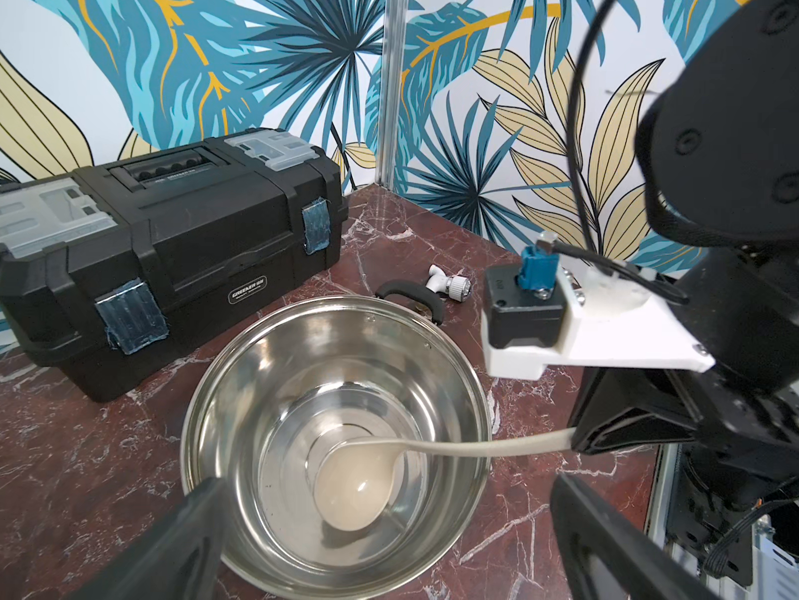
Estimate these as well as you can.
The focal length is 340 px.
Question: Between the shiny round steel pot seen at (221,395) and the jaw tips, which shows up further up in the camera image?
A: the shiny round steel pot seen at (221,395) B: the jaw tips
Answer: A

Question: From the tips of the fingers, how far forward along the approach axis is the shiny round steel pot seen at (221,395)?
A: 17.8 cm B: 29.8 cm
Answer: A

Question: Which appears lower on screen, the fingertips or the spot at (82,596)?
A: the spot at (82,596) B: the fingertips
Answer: A

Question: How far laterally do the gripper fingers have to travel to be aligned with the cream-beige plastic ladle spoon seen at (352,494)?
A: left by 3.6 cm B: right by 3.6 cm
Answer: A

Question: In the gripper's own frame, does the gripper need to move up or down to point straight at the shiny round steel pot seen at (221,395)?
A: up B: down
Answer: B

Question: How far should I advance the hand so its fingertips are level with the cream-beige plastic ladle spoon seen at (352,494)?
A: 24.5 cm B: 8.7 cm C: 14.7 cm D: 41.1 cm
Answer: C

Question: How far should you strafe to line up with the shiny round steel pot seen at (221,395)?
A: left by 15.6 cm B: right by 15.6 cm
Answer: A

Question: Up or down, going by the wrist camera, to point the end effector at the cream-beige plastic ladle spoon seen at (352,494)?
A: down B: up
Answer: A

